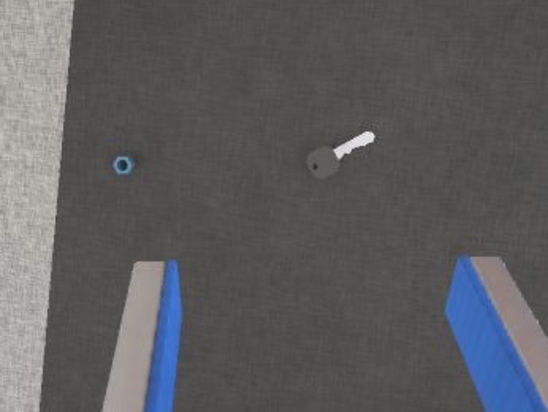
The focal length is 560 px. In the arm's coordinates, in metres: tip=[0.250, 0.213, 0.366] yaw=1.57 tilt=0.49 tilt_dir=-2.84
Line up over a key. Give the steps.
Key: pixel (333, 156)
Spot straight below the gripper: (325, 148)
Error right in the image ≈ 0.005 m
Error up in the image ≈ -0.005 m
Image right, in the arm's axes = (cos(yaw), sin(yaw)) = (cos(1.57), sin(1.57)) = (0.001, 1.000)
Image up, in the arm's axes = (-sin(yaw), cos(yaw)) = (-1.000, 0.001)
Move = error right · image right + error up · image up = 0.005 · (0.001, 1.000) + (-0.005) · (-1.000, 0.001) = (0.005, 0.005) m
New position = tip + move = (0.250, 0.213) + (0.005, 0.005) = (0.255, 0.218) m
Length of the move = √(0.005² + 0.005²) = 0.007 m
Lined up to begin with (within 0.02 m)? 0.007 < 0.02, so yes
